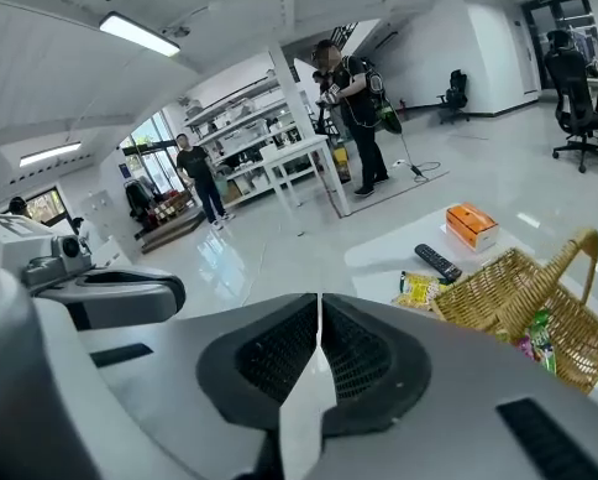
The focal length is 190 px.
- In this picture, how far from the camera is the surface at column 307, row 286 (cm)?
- About 125 cm
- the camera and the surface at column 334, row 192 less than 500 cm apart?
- Yes
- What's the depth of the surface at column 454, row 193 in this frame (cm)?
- About 122 cm
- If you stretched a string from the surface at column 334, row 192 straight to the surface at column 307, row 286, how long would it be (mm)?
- About 1405 mm
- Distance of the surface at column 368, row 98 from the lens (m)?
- About 1.35 m
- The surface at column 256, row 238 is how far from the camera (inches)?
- About 84 in
